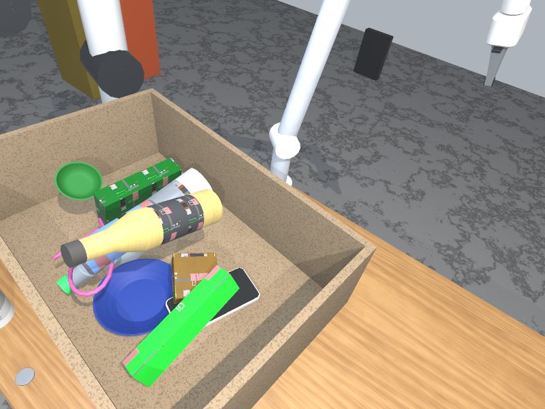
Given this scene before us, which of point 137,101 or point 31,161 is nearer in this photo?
point 31,161

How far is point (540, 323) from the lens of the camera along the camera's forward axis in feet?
5.712

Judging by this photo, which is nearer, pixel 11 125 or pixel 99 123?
pixel 99 123

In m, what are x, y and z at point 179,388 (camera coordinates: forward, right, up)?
(0.517, -0.138, -0.273)

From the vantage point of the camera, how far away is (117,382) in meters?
0.512

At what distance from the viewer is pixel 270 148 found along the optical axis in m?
2.501

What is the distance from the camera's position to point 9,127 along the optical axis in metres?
2.320

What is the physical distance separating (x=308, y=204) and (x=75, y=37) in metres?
2.511

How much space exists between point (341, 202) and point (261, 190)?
1.602 m

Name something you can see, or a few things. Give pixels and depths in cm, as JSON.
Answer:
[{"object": "box", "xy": [134, 189], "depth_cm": 66.3}, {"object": "coin", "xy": [24, 376], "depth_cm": 50.4}, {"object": "plate", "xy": [135, 297], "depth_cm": 60.4}]

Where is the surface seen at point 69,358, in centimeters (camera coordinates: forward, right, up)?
(37.3, -21.8, -16.5)

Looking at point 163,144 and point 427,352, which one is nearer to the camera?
point 427,352

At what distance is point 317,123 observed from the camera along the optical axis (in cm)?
281.9

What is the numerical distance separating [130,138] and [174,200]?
0.362m

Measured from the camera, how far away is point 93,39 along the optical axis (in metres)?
0.730

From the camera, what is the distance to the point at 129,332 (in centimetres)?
54.6

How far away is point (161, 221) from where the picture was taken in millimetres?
486

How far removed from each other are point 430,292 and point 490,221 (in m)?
1.877
